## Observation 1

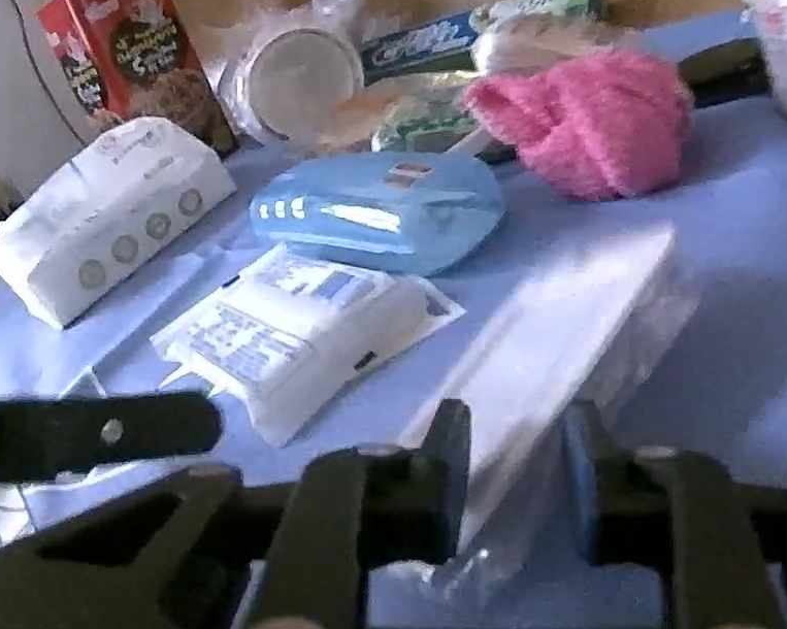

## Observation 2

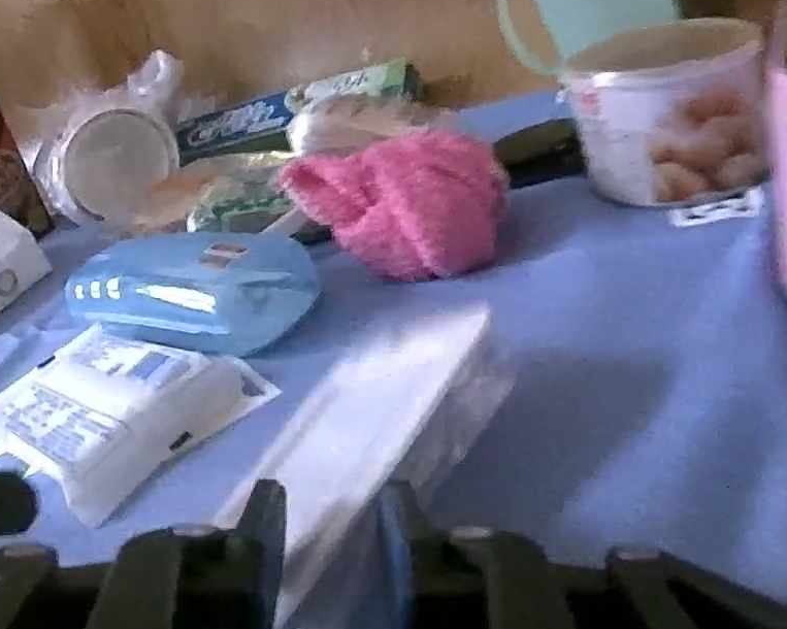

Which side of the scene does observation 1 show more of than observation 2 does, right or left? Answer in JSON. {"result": "left"}
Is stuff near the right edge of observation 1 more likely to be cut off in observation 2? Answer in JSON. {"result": "no"}
